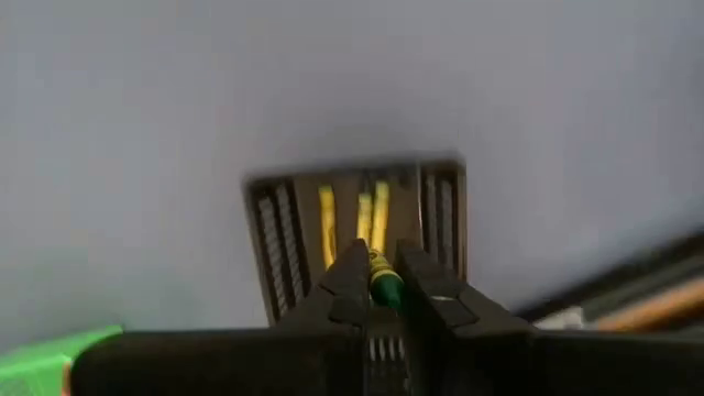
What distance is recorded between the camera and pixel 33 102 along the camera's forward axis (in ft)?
0.746

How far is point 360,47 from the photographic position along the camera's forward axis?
209mm

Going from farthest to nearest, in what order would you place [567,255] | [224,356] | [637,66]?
[567,255]
[637,66]
[224,356]

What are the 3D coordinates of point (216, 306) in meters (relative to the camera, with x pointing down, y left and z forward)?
(0.082, 0.102, 0.268)

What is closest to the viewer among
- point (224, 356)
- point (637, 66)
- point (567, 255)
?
point (224, 356)

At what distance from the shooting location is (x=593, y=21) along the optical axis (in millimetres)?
198

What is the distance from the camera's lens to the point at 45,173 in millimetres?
242

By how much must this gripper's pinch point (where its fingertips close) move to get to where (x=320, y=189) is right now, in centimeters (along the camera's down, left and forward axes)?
(-2.3, 3.0, 11.5)

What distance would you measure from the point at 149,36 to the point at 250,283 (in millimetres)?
172

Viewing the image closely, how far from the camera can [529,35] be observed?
202 mm

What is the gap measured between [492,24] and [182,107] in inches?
7.54

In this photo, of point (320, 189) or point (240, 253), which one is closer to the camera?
point (320, 189)

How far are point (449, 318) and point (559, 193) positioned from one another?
0.204 metres

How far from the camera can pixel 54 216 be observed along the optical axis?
252 mm

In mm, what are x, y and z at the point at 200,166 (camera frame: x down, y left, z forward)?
(-20, 99, 236)

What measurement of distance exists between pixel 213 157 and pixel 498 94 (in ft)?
0.596

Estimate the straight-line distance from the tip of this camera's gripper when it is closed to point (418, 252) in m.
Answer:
0.019

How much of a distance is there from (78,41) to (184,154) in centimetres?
8.8

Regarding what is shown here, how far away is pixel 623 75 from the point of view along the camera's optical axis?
206mm

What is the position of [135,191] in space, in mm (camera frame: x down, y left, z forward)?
(-4, 147, 243)

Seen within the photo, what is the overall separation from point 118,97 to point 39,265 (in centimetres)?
14.9

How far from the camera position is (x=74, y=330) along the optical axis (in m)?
0.282

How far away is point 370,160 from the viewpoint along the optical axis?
0.228m

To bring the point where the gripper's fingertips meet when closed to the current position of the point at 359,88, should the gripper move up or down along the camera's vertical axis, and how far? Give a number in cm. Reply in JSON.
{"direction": "up", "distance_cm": 8.4}

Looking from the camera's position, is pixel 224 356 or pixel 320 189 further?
pixel 320 189

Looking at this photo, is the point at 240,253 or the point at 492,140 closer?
the point at 492,140

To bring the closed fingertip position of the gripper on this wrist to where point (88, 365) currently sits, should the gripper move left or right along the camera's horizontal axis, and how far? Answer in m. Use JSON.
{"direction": "left", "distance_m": 0.037}
